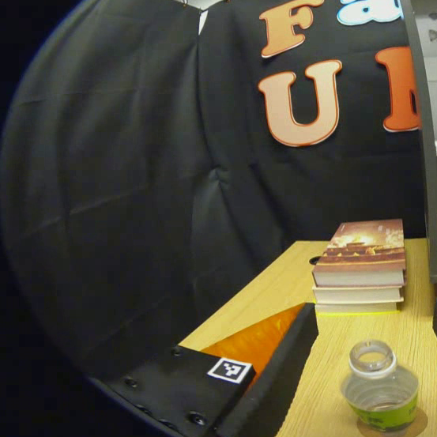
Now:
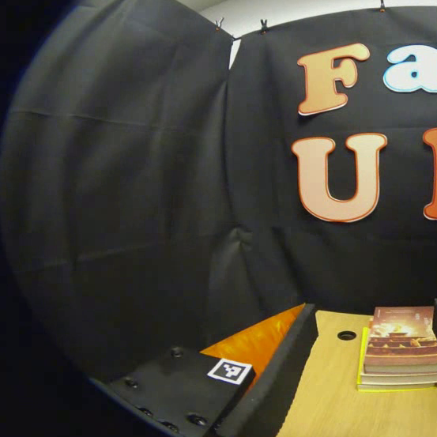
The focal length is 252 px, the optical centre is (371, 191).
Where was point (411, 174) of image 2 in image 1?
[367, 91]
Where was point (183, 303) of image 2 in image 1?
[168, 244]
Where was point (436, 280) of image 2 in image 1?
[402, 192]
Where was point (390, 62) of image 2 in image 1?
[343, 3]
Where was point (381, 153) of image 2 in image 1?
[337, 76]
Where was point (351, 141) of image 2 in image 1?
[309, 71]
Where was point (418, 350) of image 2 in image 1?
[371, 257]
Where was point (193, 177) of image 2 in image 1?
[172, 127]
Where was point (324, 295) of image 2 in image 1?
[301, 222]
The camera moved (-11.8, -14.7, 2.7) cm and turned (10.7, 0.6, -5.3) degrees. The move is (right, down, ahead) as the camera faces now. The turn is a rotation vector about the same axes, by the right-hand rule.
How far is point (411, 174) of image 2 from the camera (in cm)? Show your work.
Same point in image 1: (367, 91)
Lens distortion: too large to triangulate
Depth by eye ~ 76.5 cm
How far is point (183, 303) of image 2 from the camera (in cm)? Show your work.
Same point in image 1: (168, 244)
Lens distortion: too large to triangulate
Depth by eye ~ 54.5 cm
